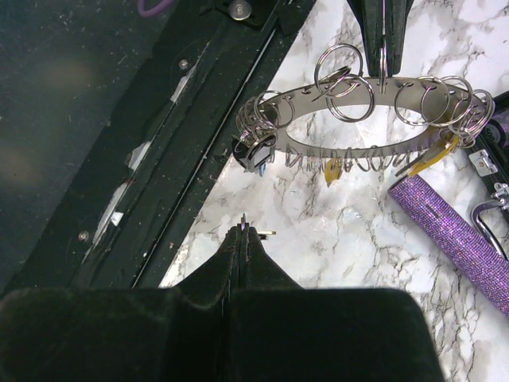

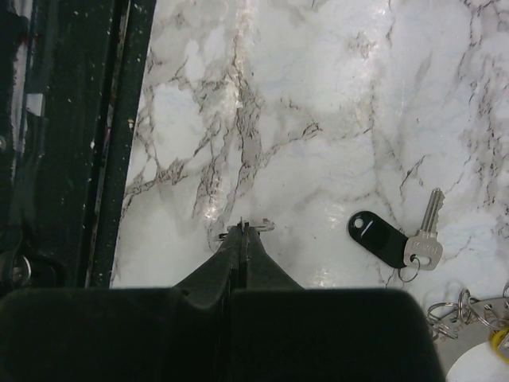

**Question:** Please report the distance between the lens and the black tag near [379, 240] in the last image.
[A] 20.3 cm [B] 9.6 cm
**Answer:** A

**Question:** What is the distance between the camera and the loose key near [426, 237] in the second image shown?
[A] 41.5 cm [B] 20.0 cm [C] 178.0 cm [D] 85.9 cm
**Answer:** B

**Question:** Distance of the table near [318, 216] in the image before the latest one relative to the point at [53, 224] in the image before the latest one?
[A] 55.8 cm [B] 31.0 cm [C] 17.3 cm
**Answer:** B

